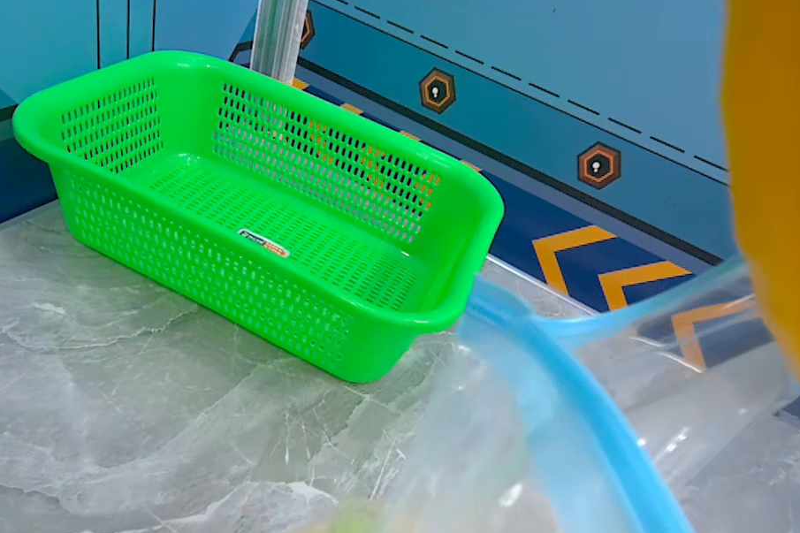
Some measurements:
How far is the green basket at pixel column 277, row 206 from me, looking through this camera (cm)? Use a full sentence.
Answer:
From the viewpoint of this photo, the green basket at pixel column 277, row 206 is 62.5 cm away.
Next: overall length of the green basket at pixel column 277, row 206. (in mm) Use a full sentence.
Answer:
In the real world, the longest dimension of the green basket at pixel column 277, row 206 is about 368 mm.
